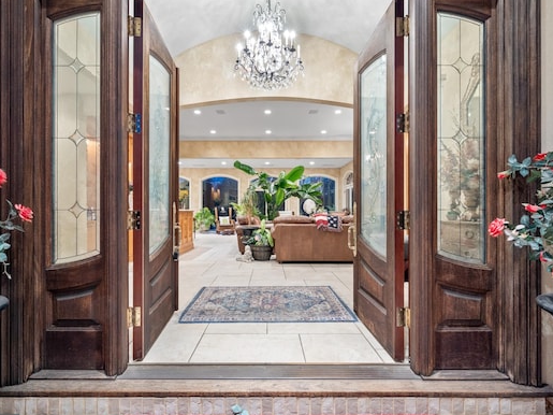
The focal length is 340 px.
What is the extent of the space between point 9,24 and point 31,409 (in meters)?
1.92

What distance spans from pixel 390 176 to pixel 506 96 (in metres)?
0.71

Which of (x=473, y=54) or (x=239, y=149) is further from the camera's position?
(x=239, y=149)

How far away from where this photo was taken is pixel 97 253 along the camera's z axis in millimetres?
1925

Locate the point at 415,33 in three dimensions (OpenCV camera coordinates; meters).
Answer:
(0.76, -0.95, 1.83)

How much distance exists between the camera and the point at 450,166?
1900 millimetres

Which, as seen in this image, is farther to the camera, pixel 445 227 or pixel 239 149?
pixel 239 149

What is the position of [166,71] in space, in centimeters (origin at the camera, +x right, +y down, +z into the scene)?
(-83, -104, 263)

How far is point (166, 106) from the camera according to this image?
2.68m

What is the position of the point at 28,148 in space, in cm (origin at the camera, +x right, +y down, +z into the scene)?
(-126, -30, 178)

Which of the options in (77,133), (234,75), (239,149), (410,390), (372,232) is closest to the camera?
(410,390)

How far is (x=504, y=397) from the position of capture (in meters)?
1.65

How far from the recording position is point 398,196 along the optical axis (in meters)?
1.96

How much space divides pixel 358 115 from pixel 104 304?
2275 mm

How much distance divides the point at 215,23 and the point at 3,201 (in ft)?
13.9

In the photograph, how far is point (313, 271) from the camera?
5.06 metres

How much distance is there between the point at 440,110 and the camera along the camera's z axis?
1905 millimetres

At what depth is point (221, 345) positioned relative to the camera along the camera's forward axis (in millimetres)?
2312

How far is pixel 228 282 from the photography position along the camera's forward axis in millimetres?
4365

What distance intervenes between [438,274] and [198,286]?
3.01 meters

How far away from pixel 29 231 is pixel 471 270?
2.33 meters

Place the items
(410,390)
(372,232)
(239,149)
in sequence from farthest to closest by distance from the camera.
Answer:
(239,149) → (372,232) → (410,390)
